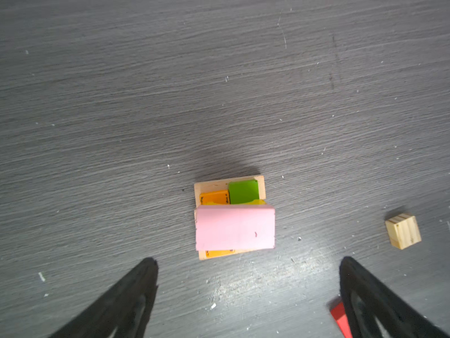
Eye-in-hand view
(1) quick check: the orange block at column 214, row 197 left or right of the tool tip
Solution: left
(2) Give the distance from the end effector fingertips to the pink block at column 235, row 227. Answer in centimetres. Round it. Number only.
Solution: 4
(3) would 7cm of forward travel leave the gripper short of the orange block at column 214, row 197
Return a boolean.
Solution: True
